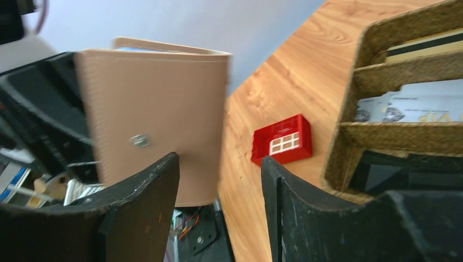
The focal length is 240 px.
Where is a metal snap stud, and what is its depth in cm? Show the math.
Pixel: (140, 141)
Edge pixels: (129, 141), (149, 141)
Size in pixels = 149 - 129 = 20 px
True size: about 1.1 cm
Depth = focal length * true size / size in pixels = 240 * 1.1 / 20 = 13.2 cm
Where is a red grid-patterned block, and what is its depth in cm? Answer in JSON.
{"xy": [283, 139], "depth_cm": 41.4}
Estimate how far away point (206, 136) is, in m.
0.144
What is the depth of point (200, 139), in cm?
14.4
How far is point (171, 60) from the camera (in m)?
0.120
